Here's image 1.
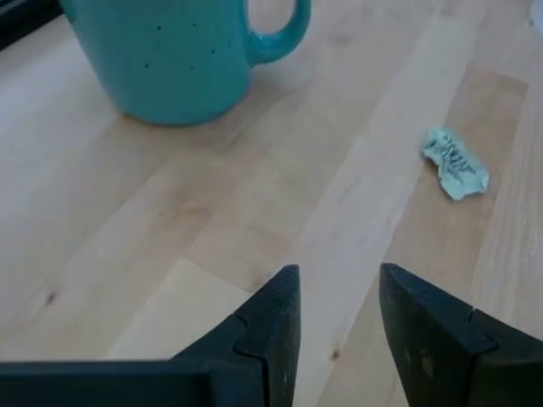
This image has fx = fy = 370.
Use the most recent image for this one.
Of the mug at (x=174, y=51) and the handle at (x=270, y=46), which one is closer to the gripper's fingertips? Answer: The mug
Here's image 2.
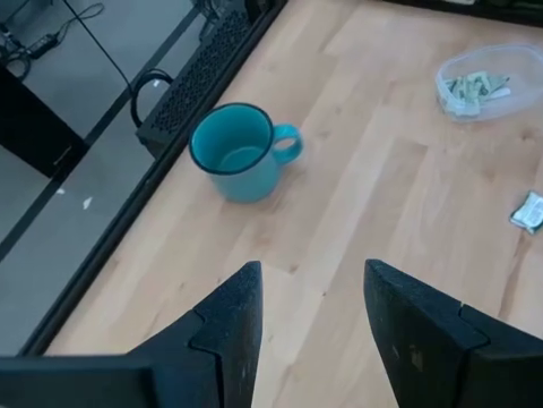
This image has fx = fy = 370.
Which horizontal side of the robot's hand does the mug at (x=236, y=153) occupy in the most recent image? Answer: Left
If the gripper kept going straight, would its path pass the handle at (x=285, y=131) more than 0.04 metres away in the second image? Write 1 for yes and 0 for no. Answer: 0
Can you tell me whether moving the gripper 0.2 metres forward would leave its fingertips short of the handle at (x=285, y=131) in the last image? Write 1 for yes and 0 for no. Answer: 1
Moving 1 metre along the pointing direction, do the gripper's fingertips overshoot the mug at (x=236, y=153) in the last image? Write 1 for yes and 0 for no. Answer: 1
